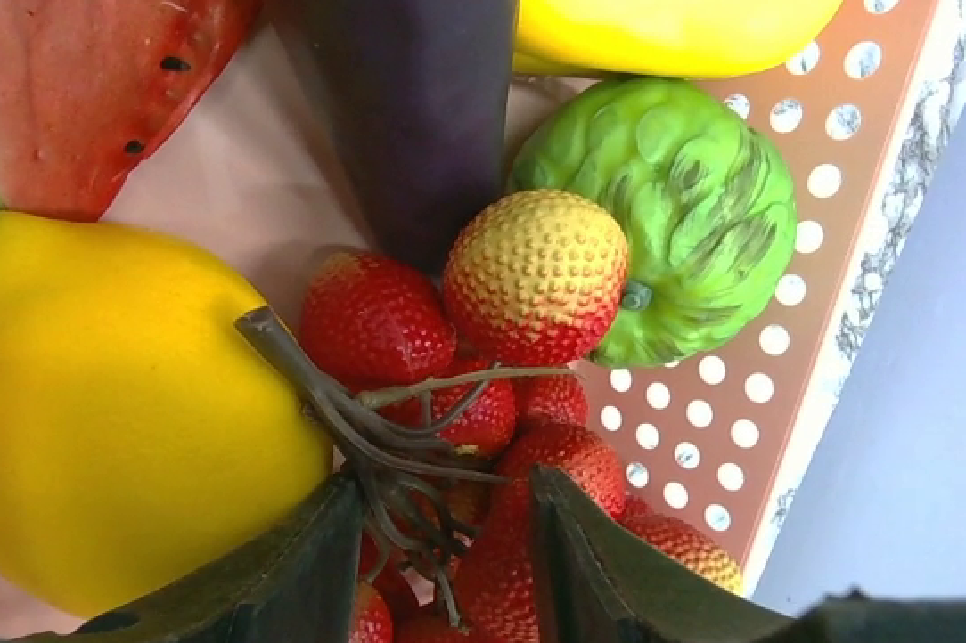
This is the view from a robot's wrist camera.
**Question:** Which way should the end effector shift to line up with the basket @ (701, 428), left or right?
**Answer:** Right.

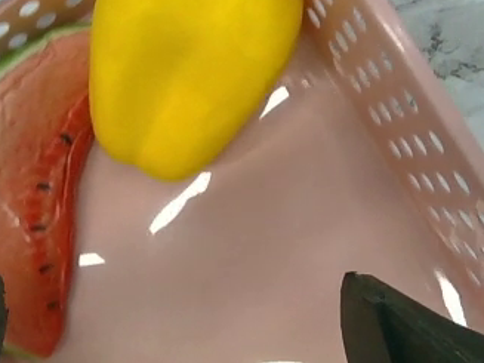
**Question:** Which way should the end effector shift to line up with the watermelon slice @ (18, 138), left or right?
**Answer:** Left.

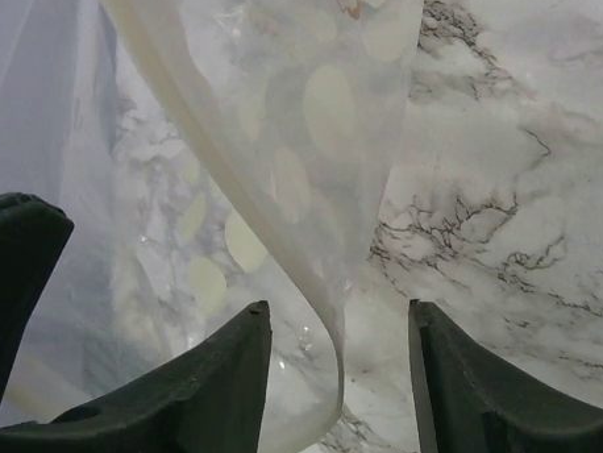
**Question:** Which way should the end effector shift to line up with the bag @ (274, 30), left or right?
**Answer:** Left.

